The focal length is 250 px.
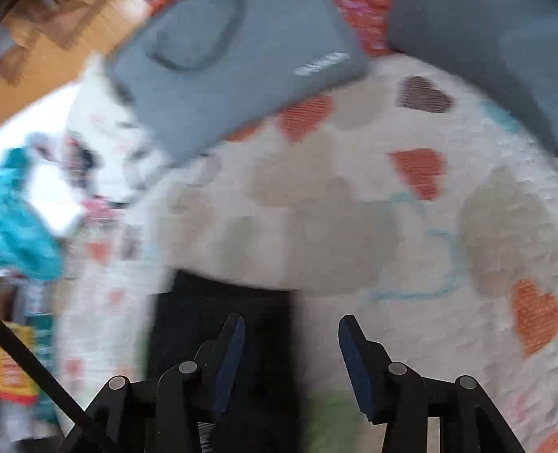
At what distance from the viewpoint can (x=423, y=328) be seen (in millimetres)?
146

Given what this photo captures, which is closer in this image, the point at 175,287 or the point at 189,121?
the point at 175,287

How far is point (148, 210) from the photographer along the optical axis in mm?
445

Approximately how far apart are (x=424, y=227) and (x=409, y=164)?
0.070 m

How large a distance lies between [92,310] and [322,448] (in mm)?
565

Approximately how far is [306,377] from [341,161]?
0.212 m

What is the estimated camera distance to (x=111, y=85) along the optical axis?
1.215 feet

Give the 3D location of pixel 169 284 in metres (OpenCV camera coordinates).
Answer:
(-0.133, 0.067, 0.274)

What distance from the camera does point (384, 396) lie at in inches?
2.31

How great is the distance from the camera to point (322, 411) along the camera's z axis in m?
0.149

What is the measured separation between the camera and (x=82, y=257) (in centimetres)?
56.3

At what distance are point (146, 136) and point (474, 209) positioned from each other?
0.518 metres

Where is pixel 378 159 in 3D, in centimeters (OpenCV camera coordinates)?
(10.0, -7.1, 23.3)

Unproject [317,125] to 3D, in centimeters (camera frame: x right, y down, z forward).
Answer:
(4.7, -13.1, 29.7)

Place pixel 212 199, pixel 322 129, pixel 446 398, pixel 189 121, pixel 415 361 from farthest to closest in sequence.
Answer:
pixel 189 121, pixel 212 199, pixel 322 129, pixel 415 361, pixel 446 398

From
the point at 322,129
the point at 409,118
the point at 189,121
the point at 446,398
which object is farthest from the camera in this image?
the point at 189,121

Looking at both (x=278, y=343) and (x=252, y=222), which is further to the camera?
(x=252, y=222)

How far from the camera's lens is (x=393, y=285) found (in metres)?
0.174

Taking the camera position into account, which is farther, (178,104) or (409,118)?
(178,104)

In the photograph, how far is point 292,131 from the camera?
0.314 m

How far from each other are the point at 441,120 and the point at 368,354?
0.849 feet

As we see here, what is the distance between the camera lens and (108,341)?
14.10 inches

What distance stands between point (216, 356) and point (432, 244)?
178 mm
